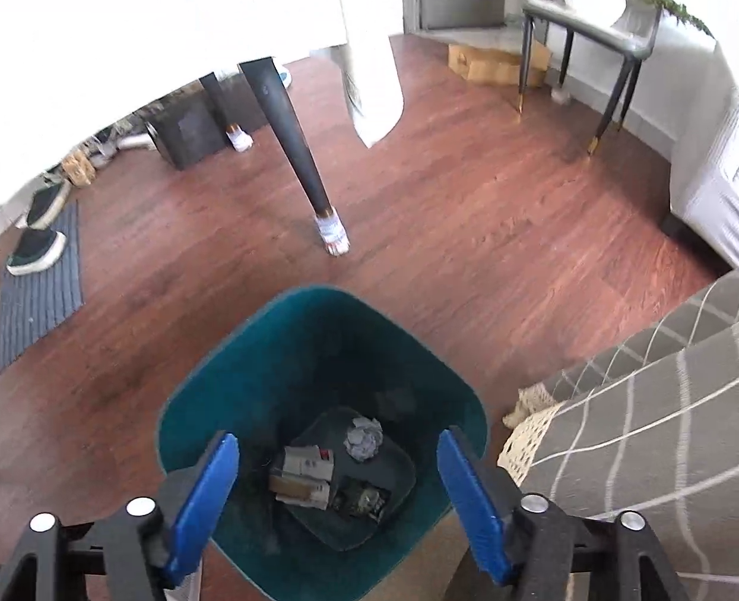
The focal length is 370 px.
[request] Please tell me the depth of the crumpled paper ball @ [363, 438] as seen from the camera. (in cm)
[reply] About 48.6 centimetres.
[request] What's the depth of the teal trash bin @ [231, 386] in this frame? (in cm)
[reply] It's roughly 33.0 centimetres from the lens.
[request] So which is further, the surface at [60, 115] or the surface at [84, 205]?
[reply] The surface at [84, 205] sits farther back.
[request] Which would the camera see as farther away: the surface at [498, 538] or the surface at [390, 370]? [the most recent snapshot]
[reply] The farther one is the surface at [390, 370].
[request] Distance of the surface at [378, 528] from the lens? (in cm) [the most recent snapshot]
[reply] Depth: 43.3 centimetres.
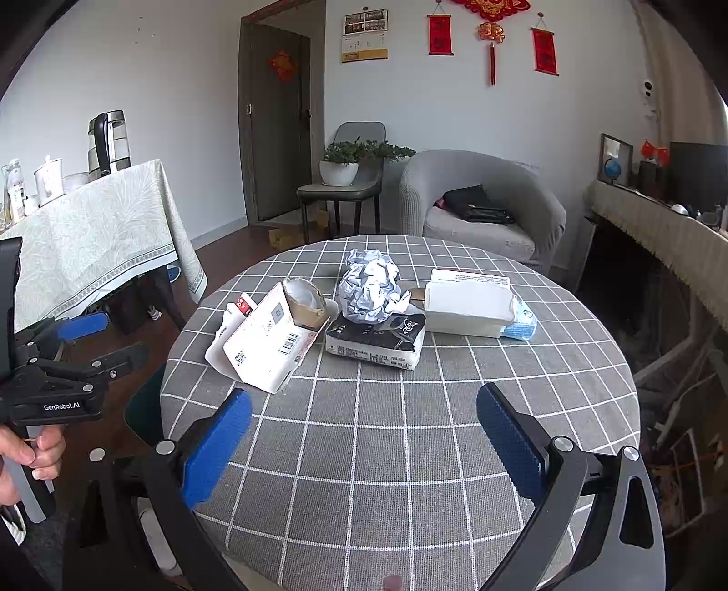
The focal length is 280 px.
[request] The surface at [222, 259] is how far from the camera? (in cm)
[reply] Looks like 171.8 centimetres.
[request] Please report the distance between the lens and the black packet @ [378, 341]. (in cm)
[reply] Approximately 20.9 centimetres.
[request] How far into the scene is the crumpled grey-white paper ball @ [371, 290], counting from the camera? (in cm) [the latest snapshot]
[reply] About 21.3 centimetres.
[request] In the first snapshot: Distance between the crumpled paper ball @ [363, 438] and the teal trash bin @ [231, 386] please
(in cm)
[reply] Roughly 22.9 centimetres.
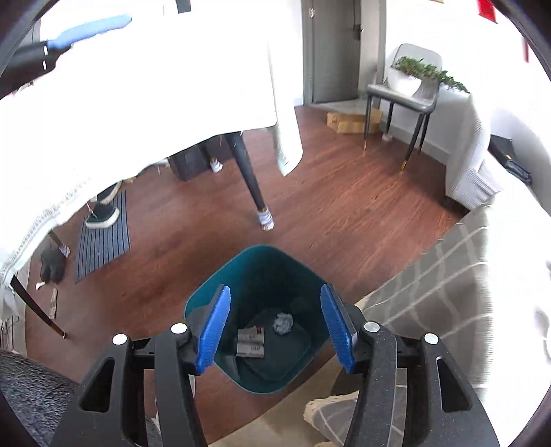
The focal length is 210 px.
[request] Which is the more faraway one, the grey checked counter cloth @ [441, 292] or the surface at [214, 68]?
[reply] The surface at [214, 68] is further away.
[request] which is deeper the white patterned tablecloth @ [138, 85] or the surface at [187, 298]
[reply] The surface at [187, 298], I'd say.
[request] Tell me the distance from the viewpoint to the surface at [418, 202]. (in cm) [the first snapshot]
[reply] About 80.8 centimetres from the camera.
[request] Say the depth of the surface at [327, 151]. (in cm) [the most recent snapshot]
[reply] Roughly 120.8 centimetres.
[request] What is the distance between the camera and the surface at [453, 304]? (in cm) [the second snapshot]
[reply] 20.7 centimetres, roughly.
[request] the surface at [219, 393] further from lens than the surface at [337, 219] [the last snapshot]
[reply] no
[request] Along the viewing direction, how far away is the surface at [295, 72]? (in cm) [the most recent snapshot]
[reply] The depth is 167.4 centimetres.
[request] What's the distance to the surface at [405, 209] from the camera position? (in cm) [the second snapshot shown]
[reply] Estimated at 103.9 centimetres.
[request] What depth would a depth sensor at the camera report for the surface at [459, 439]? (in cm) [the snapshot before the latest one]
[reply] Roughly 15.9 centimetres from the viewpoint.
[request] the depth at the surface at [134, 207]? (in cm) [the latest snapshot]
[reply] I'd estimate 97.8 centimetres.
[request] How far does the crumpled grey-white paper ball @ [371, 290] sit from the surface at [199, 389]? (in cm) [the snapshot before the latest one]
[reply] About 15.9 centimetres apart.
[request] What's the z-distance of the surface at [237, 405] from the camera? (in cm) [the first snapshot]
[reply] The depth is 35.4 centimetres.
